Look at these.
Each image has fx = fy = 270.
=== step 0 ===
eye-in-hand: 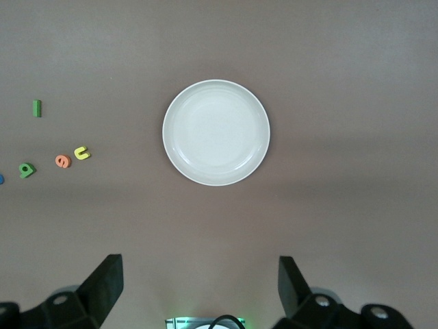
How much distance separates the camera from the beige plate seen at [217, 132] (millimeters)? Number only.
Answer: 508
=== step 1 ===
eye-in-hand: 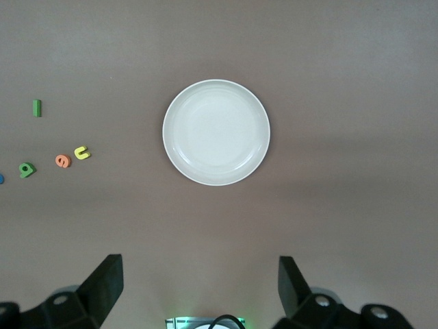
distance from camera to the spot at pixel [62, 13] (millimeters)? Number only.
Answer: 450
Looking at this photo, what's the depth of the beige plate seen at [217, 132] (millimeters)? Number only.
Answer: 508
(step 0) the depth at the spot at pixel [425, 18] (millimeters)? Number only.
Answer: 452
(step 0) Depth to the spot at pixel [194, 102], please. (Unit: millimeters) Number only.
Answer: 488
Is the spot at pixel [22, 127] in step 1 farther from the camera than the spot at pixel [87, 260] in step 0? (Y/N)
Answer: N
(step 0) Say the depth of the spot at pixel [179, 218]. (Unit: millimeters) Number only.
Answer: 569
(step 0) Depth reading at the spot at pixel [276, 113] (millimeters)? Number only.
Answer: 500
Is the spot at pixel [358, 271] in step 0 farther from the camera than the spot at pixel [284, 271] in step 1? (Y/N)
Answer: Y
